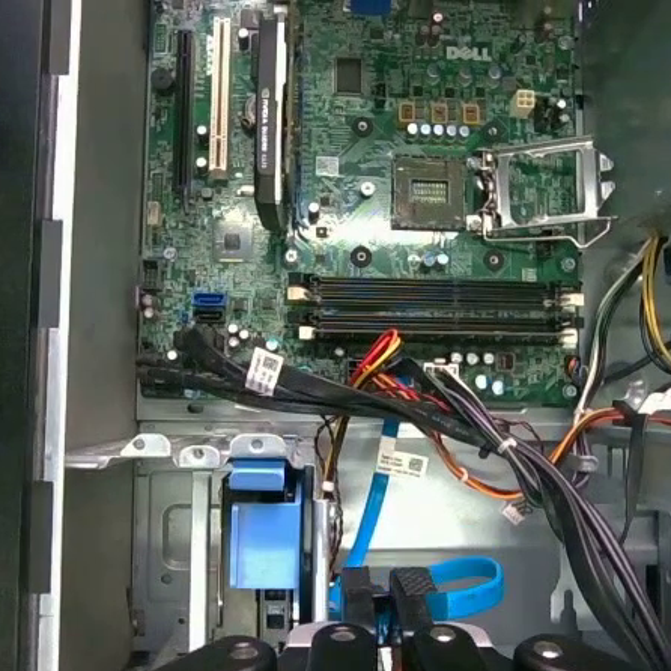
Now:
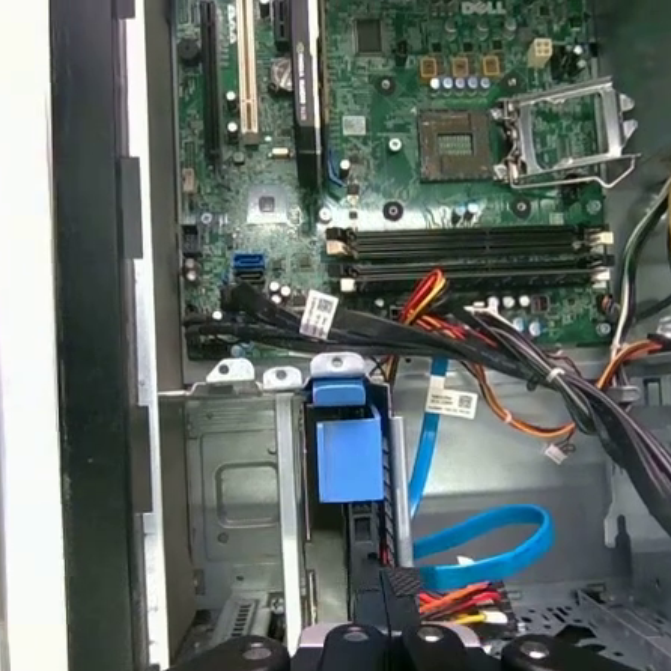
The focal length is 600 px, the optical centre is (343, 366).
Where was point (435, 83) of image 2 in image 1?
[413, 128]
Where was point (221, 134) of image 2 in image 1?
[190, 168]
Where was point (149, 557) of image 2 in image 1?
[44, 639]
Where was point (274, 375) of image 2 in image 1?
[191, 453]
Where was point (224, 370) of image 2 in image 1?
[140, 445]
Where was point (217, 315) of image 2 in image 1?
[172, 355]
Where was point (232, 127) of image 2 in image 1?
[201, 162]
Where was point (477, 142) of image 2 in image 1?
[452, 190]
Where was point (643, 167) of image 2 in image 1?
[620, 228]
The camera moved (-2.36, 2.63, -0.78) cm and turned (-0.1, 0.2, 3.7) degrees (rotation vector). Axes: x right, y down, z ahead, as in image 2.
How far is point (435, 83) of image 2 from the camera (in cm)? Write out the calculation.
In image 1: (413, 128)
Lens distortion: small
Corrected for the turn = (413, 128) rotated by (0.1, -0.2, -3.7) degrees = (395, 123)
Disparity in x = 395 − 435 = -40 px
Pixels from centre = 395 − 343 = 52 px
Depth = (focal length × move right − pixels from centre × move ahead) ÷ disparity = (600 × (-2.36) − 52 × (-0.78)) ÷ (-40) = (-1416 − (-40.56)) ÷ (-40) = -1375.44 ÷ (-40) = 34.4 cm
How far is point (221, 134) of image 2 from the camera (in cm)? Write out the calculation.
In image 1: (190, 168)
Lens distortion: small
Corrected for the turn = (190, 168) rotated by (0.1, -0.2, -3.7) degrees = (175, 177)
Disparity in x = 175 − 221 = -46 px
Pixels from centre = 175 − 343 = -168 px
Depth = (focal length × move right − pixels from centre × move ahead) ÷ disparity = (600 × (-2.36) − (-168) × (-0.78)) ÷ (-46) = (-1416 − 131.04) ÷ (-46) = -1547.04 ÷ (-46) = 33.6 cm
